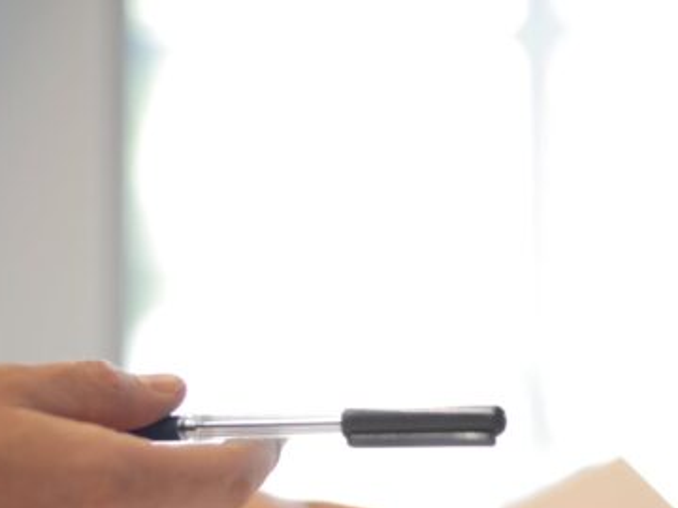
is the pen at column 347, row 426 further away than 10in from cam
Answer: yes
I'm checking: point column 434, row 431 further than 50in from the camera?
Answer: no
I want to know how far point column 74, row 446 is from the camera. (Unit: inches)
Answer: 19.2in
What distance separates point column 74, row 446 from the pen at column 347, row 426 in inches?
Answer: 3.3in
